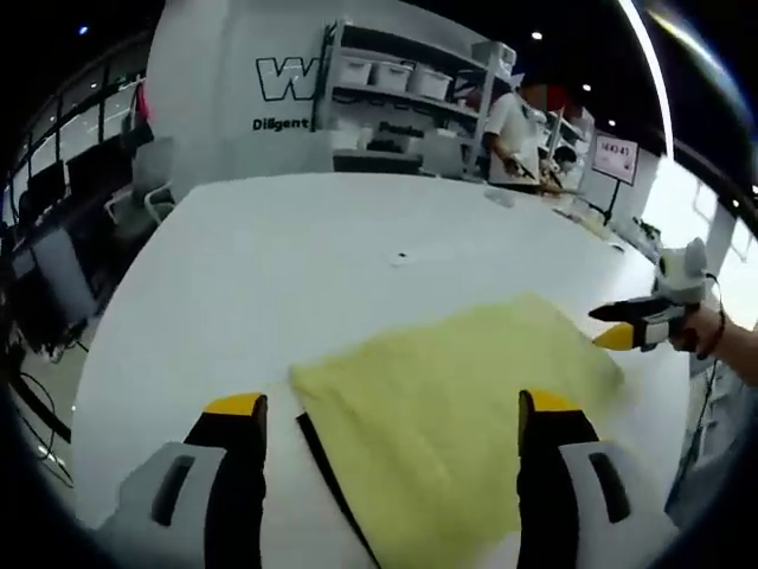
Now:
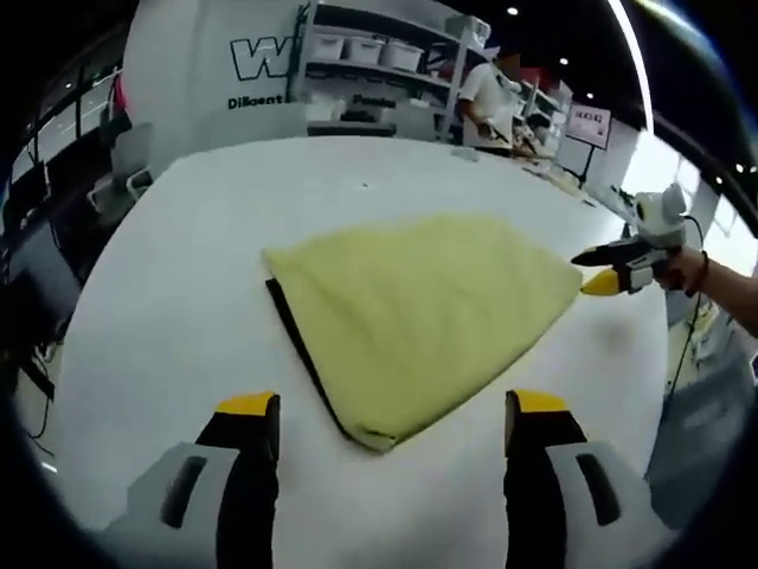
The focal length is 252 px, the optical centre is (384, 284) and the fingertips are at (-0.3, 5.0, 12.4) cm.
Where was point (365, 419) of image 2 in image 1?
[398, 557]
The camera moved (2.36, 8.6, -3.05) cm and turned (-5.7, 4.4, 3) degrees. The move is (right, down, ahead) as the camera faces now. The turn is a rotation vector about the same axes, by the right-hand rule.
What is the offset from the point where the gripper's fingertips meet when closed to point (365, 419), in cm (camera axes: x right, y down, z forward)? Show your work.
Match in image 1: (398, 557)
Lens distortion: too large to triangulate
Estimated depth: about 13.4 cm
Right of the camera: about -1.2 cm
Down from the camera: about 8.0 cm
From the fingertips = (right, down, depth) - fingertips = (-1.2, 8.0, 13.4) - (-0.3, 5.0, 12.4) = (-0.9, 3.0, 1.0) cm
Between the fingers? no
